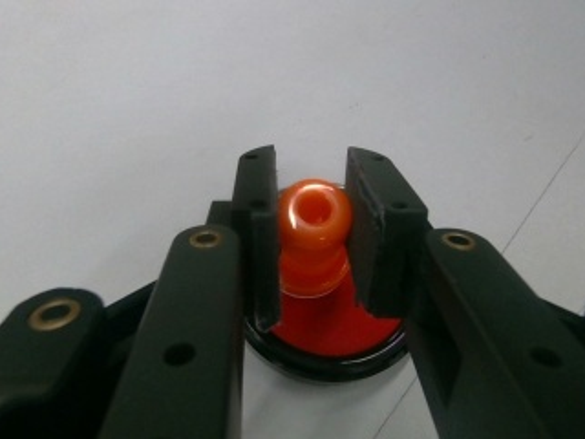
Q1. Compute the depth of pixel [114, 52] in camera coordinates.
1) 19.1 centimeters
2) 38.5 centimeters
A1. 1

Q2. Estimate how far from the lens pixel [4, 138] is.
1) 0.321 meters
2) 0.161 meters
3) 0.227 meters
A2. 2

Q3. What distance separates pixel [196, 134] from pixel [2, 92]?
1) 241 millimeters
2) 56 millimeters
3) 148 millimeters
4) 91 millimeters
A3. 4

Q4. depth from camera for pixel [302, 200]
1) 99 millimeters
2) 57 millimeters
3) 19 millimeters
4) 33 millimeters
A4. 1

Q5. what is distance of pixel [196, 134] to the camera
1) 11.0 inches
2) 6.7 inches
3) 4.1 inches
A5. 2

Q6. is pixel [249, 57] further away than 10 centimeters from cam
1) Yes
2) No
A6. 1

